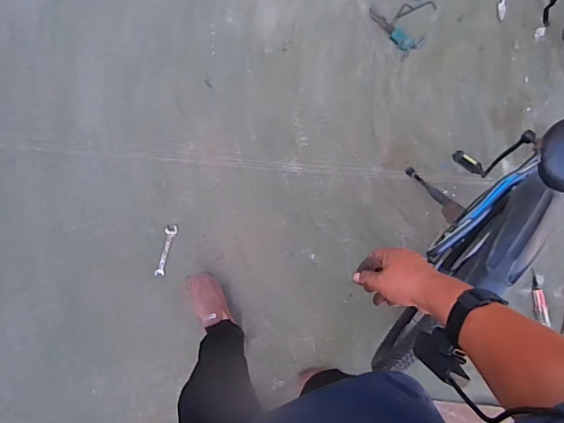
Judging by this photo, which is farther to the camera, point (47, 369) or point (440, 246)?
point (47, 369)

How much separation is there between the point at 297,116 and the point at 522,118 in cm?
68.3

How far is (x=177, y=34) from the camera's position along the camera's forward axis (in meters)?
1.270

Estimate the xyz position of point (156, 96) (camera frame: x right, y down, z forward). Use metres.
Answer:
(-0.352, -0.323, 1.275)

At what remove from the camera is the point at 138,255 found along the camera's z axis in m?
1.290

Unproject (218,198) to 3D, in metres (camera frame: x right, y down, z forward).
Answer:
(-0.179, -0.037, 1.287)

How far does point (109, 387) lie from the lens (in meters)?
1.275

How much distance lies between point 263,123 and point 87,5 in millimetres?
576

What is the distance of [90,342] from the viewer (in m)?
1.271

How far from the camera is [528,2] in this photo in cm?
129.4

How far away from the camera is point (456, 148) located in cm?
130.9

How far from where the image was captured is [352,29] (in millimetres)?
1291

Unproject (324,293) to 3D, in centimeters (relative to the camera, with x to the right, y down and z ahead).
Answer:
(12.1, 23.4, 129.6)

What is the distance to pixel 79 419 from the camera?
126.4cm

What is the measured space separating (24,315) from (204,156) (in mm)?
665

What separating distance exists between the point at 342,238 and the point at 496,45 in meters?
0.727

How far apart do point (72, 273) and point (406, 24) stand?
1184 mm

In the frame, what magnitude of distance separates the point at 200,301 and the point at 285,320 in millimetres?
254

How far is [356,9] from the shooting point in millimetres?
1291

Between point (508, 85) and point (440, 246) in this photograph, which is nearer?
point (440, 246)

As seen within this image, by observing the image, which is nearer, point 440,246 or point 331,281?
point 440,246
